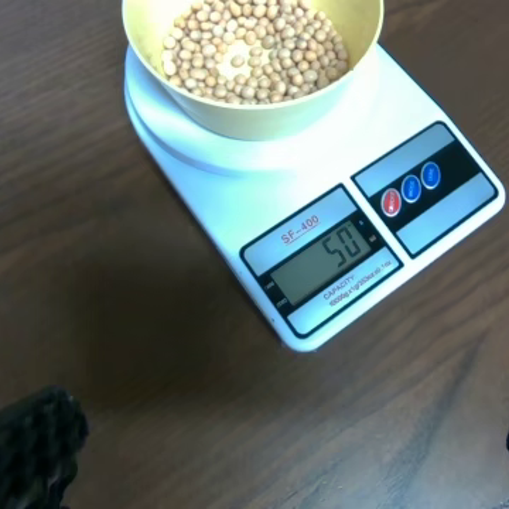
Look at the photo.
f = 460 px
1. Estimate how much forward motion is left before the fingertips draw level with the display.
a) 70mm b) 34mm c) 145mm
c)
2. Estimate the left/right move needed to align the gripper with the bowl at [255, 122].
a) left 21mm b) right 21mm
a)
3. To grab the display, do I steer left or right?
a) right b) left
a)
4. How far in front of the end effector tip, along its axis, is the bowl?
a) 149mm b) 33mm c) 15mm d) 70mm
a)
